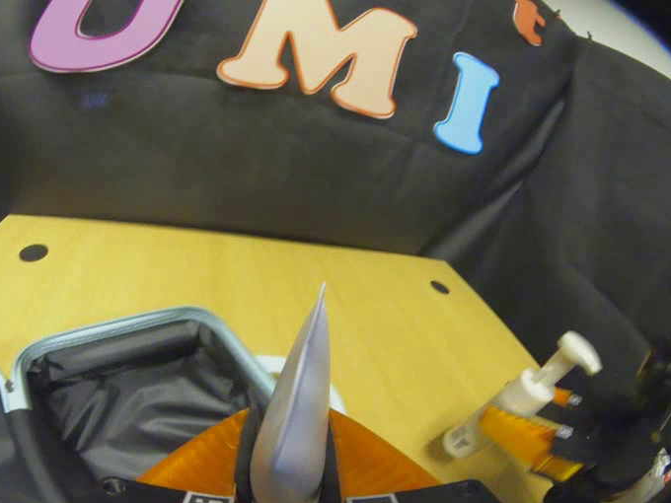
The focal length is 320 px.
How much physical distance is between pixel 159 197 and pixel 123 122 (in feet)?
0.58

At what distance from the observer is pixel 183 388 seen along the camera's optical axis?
0.27 m

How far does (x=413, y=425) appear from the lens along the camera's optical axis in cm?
33.0

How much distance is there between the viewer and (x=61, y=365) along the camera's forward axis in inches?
7.26

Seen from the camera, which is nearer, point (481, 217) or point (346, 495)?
point (346, 495)

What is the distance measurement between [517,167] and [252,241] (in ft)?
2.51

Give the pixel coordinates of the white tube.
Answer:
(291, 425)

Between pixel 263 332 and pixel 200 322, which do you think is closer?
pixel 200 322

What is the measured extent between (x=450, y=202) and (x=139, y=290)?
71.6cm

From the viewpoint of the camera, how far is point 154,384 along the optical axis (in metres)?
0.25

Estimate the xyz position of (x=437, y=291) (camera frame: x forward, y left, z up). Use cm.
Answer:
(71.6, -24.4, -10.2)

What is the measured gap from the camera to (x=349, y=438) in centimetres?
9.9

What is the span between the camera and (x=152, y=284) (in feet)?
1.32

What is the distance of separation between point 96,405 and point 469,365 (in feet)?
1.81

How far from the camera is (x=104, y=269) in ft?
1.27

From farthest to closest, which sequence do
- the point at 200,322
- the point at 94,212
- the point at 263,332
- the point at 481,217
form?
the point at 481,217 > the point at 94,212 > the point at 263,332 > the point at 200,322

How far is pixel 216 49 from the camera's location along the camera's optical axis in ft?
1.21

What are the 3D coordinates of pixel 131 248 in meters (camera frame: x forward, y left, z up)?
(0.463, 0.348, 0.015)
